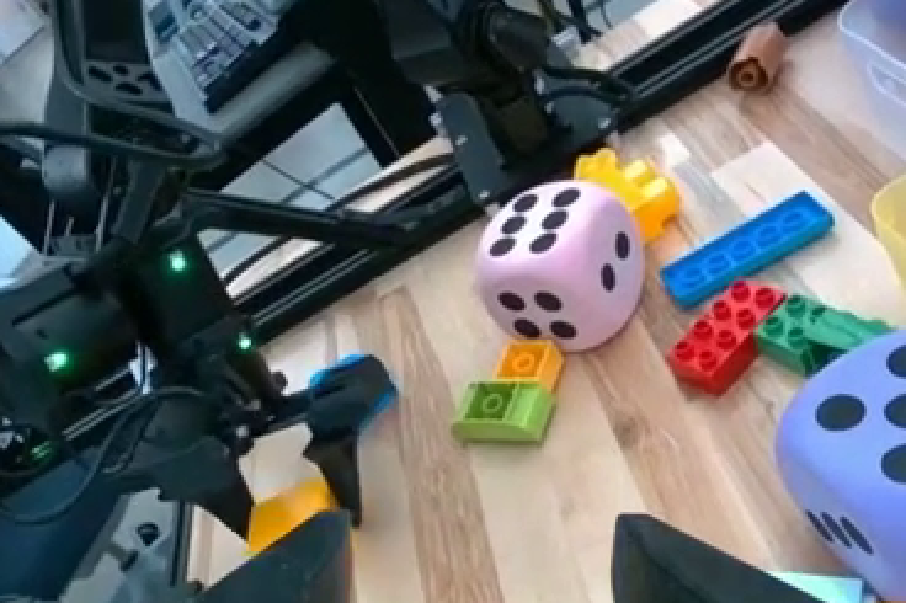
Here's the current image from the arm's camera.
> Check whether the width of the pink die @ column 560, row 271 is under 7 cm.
Nope.
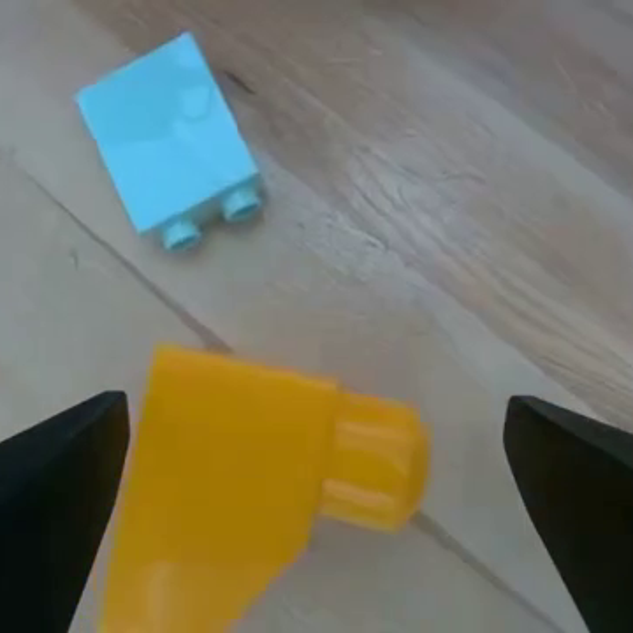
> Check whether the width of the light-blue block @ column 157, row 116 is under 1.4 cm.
Nope.
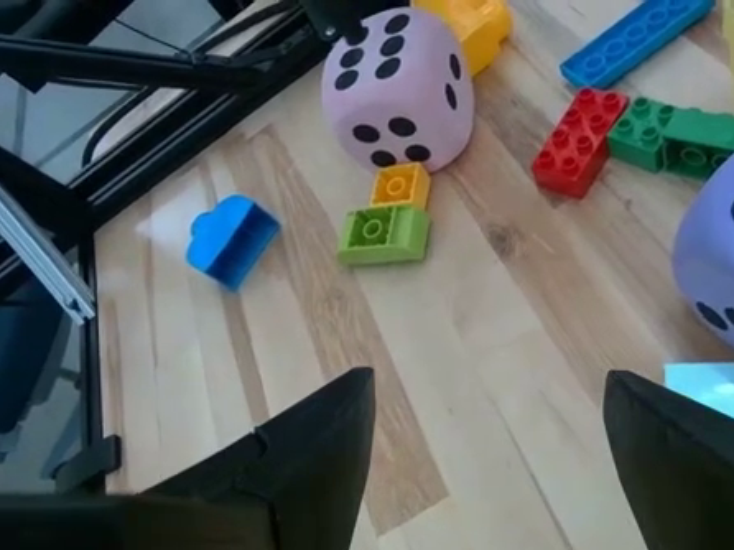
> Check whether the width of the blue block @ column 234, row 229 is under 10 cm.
Yep.
